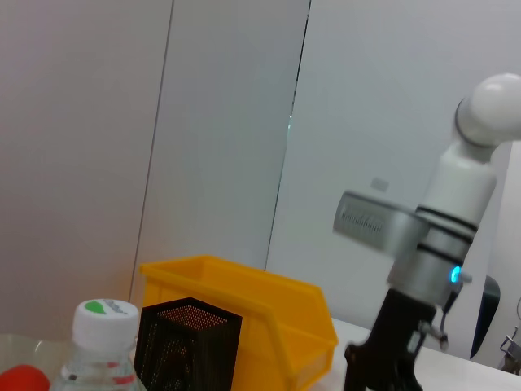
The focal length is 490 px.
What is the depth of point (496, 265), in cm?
228.5
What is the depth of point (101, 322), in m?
0.248
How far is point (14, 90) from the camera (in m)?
0.455
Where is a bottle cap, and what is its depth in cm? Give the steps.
Position in the image: (106, 323)
Endpoints: (73, 325), (137, 325)
Apparent span = 137 − 73 = 64 px
Physical span ≈ 3.1 cm
Distance from the camera = focal length × physical span ÷ apparent span = 490 × 3.1 ÷ 64 = 23.7 cm
